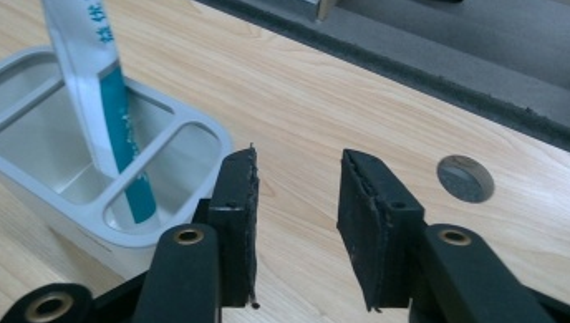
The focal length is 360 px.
Q: Is point (143, 17) further away from the camera than point (459, 62)?
Options: Yes | No
A: No
Q: From the camera's point of view, which is nearer: point (313, 70) or point (98, 81)?
Options: point (98, 81) | point (313, 70)
A: point (98, 81)
Q: From point (143, 17), how far is point (519, 67)?
Options: 289.6 cm | 76.8 cm | 149.1 cm | 39.5 cm
A: 149.1 cm
Q: Judging from the image, how far is point (313, 70) from point (156, 4)?
Options: 12.0 cm | 21.7 cm
A: 21.7 cm
Q: Point (297, 130) — depth?
Options: 33.9 cm | 67.6 cm
A: 33.9 cm
Q: Depth to point (156, 4), please.
Options: 43.3 cm | 93.6 cm
A: 43.3 cm
Q: Is point (519, 67) nearer than 100 cm to the camera or not?
Options: Yes | No
A: No
